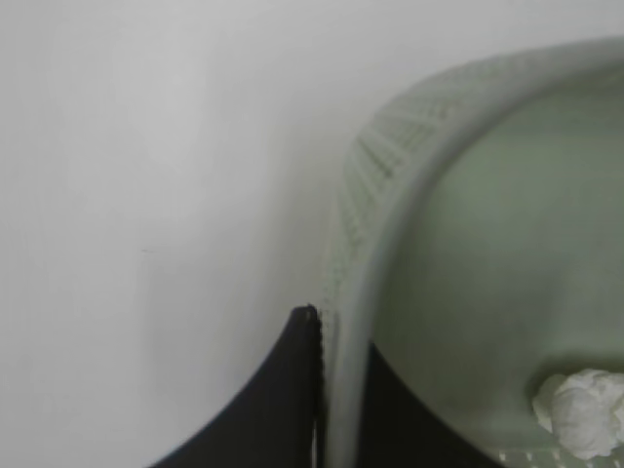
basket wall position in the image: column 385, row 146
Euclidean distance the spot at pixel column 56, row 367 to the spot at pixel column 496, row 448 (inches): 6.9
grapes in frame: no
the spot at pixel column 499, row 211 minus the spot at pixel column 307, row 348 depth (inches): 2.8
